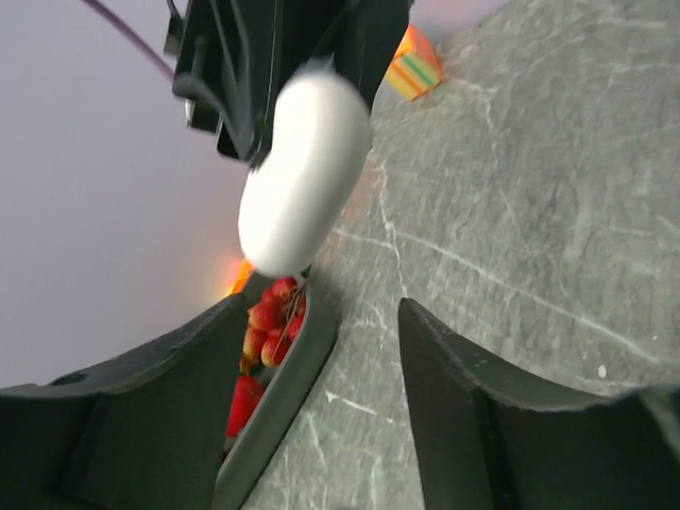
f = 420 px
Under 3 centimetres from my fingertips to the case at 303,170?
nope
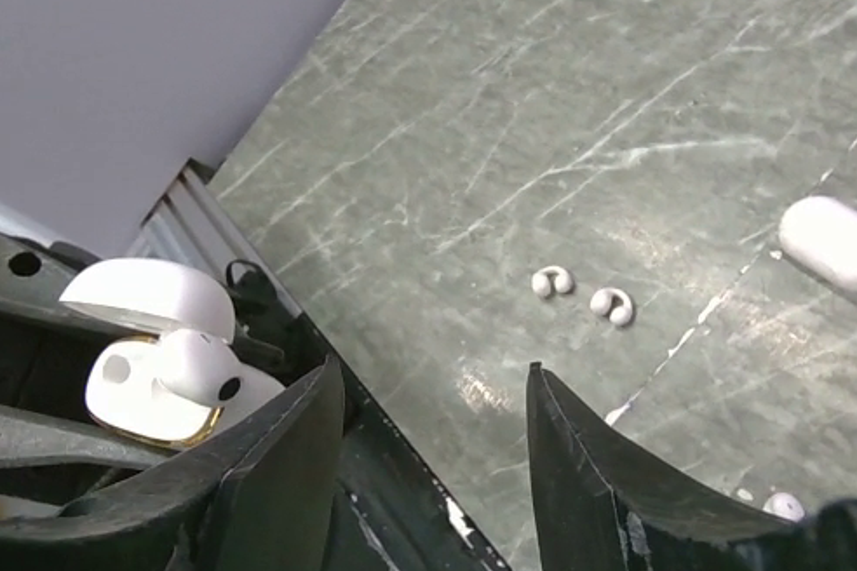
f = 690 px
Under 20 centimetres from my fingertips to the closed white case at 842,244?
nope
